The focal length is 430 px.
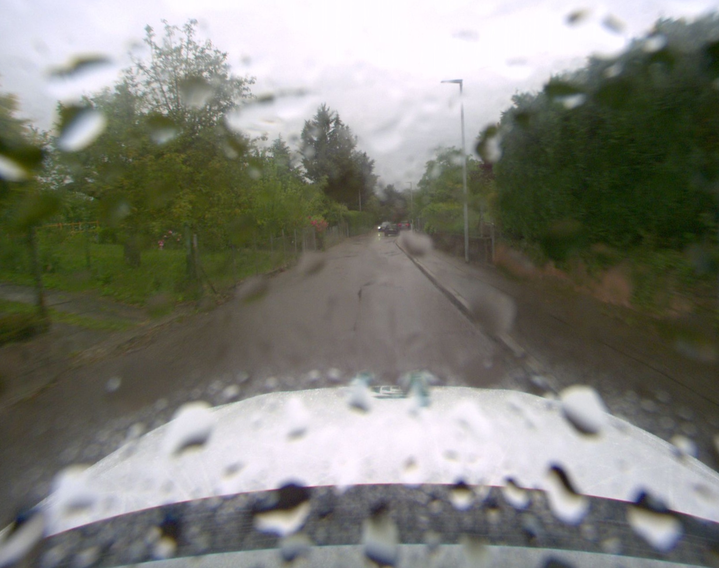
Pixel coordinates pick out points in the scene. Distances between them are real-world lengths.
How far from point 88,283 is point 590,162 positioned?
874cm

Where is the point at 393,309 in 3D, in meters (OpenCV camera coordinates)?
(0.63, 0.42, 7.73)

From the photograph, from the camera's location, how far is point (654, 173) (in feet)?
14.5

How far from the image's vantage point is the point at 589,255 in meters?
6.20

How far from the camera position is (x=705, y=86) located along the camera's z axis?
12.4 ft

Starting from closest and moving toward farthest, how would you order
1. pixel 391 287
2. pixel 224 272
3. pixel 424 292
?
pixel 424 292 → pixel 391 287 → pixel 224 272

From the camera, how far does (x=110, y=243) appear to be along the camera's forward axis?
829 inches

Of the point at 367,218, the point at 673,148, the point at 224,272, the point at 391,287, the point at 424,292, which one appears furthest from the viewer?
the point at 367,218

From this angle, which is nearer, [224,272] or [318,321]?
[318,321]

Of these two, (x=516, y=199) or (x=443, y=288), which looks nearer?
(x=516, y=199)

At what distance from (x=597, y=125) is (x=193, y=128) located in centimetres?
793

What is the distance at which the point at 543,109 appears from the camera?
6518mm

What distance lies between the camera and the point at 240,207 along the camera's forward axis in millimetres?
10808

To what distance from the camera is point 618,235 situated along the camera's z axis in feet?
18.0

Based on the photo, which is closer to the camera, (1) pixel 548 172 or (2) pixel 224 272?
(1) pixel 548 172

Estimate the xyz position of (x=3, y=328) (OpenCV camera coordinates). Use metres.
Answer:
(-3.19, 0.36, 4.15)

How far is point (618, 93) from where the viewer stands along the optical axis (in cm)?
452

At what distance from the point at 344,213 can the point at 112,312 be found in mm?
38552

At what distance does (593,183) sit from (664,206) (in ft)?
4.12

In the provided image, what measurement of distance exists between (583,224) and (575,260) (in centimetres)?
86

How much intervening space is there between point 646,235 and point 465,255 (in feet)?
31.7

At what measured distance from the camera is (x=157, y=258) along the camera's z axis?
15939 millimetres

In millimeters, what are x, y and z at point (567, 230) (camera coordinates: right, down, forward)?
(3379, -850, 6662)
